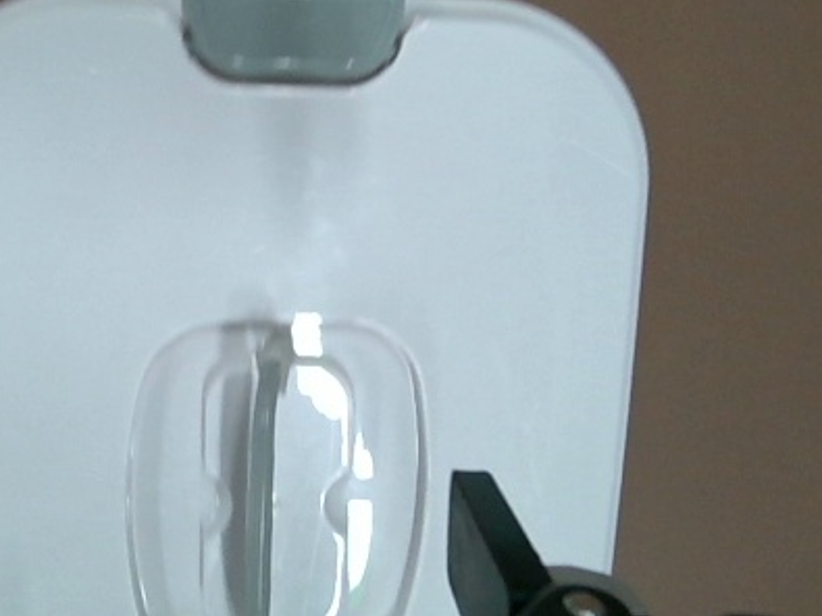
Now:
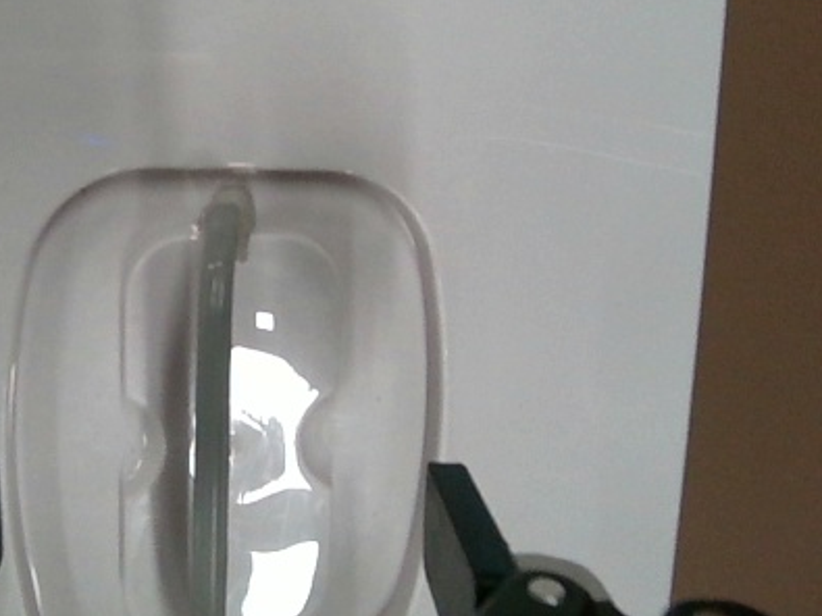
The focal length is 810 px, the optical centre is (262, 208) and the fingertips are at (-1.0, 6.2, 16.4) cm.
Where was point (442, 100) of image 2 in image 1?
[428, 274]
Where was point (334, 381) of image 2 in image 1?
[349, 464]
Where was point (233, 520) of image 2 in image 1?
[275, 555]
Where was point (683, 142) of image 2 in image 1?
[609, 300]
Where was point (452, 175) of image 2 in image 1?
[436, 325]
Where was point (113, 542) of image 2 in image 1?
[196, 567]
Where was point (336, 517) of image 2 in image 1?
[351, 555]
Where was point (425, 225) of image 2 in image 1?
[416, 360]
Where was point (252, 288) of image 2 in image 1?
[292, 400]
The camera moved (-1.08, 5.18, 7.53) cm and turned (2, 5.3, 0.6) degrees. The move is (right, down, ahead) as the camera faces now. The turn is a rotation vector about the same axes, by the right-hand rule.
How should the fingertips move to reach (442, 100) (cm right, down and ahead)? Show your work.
Same point in image 1: (428, 274)
Lens distortion: small
Corrected for the turn = (428, 274) rotated by (-2, -5.3, -0.6) degrees = (352, 300)
Parallax in y = 300 - 100 = 200 px
Pixels from centre = 300 - 208 = 92 px
Depth = (focal length * move down - pixels from centre * move ahead) / parallax = (810 * 5.18 - 92 * 7.53) / 200 = (4195.8 - 692.76) / 200 = 3503.04 / 200 = 17.5 cm
Right of the camera = (x - centre x) * depth / focal length = (442 - 262) * 17.5 / 810 = 3.9 cm
Down from the camera = (y - centre y) * depth / focal length = (100 - 208) * 17.5 / 810 = -2.3 cm
From the fingertips = (right, down, depth) - fingertips = (3.9, -2.3, 17.5) - (-1.0, 6.2, 16.4) = (4.9, -8.5, 1.1) cm
Between the fingers? no
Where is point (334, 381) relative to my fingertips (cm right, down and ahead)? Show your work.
Same point in image 1: (349, 464)
Lens distortion: small
Corrected for the turn = (349, 464) rotated by (-2, -5.3, -0.6) degrees = (277, 493)
Parallax in y = 493 - 381 = 112 px
Pixels from centre = 493 - 208 = 285 px
Depth = (focal length * move down - pixels from centre * move ahead) / parallax = (810 * 5.18 - 285 * 7.53) / 112 = (4195.8 - 2146.05) / 112 = 2049.75 / 112 = 18.3 cm
Right of the camera = (x - centre x) * depth / focal length = (334 - 262) * 18.3 / 810 = 1.6 cm
Down from the camera = (y - centre y) * depth / focal length = (381 - 208) * 18.3 / 810 = 3.9 cm
From the fingertips = (right, down, depth) - fingertips = (1.6, 3.9, 18.3) - (-1.0, 6.2, 16.4) = (2.6, -2.3, 1.9) cm
Between the fingers? no
